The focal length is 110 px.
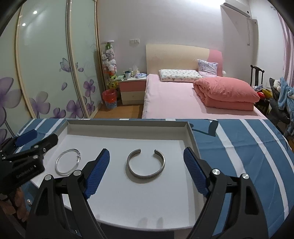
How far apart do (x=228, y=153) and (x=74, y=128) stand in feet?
1.287

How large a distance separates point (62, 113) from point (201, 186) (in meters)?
1.405

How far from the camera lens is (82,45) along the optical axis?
121.7cm

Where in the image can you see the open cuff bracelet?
(146,166)

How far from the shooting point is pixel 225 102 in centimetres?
87.1

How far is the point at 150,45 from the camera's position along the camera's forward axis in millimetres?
1669

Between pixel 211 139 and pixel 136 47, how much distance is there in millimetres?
2024

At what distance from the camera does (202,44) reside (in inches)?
62.25

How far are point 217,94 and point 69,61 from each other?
1.691m

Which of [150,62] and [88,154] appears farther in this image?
[150,62]

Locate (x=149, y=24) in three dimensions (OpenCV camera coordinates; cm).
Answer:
(5.1, -166.0, 146.8)

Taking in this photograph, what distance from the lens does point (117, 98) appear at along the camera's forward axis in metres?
2.057

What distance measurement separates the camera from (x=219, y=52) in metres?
1.570

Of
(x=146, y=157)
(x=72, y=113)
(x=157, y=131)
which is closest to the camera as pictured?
(x=146, y=157)

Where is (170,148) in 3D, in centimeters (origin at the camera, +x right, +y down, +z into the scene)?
(4.7, 5.9, 22.1)

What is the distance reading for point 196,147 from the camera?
17.9 cm

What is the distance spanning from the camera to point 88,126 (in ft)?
0.880

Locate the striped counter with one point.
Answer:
[248,147]

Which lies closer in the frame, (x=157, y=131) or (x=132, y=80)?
(x=157, y=131)
